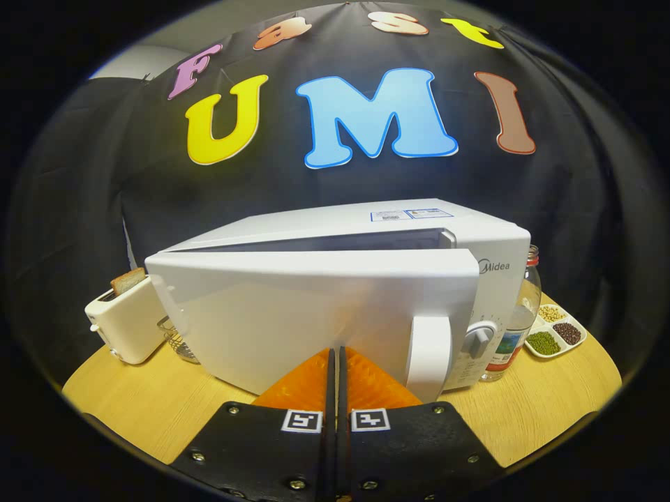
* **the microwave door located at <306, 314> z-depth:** 0.135 meters
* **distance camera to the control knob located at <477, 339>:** 0.162 meters
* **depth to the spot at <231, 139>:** 0.507 meters
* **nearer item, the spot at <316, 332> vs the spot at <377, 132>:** The spot at <316, 332>
